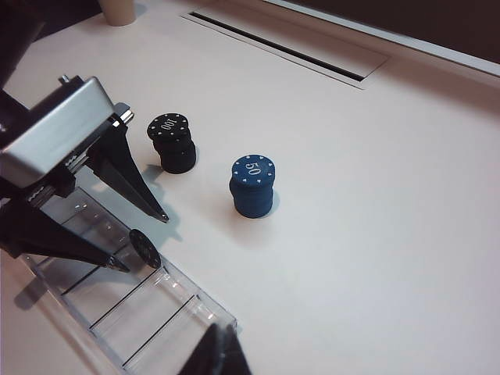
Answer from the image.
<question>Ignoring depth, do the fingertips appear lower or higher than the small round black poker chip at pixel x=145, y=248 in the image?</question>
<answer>The fingertips are lower in the image.</answer>
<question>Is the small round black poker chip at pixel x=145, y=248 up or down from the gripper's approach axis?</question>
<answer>You'd move down.</answer>
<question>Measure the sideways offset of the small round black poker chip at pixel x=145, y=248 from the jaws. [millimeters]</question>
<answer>It comes to 84 mm to the left.</answer>
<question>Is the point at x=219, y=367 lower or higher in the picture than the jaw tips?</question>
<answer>In the picture, the point at x=219, y=367 appears lower than the jaw tips.</answer>
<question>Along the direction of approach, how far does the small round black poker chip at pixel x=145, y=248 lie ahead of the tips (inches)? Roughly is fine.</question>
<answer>About 6 in.</answer>
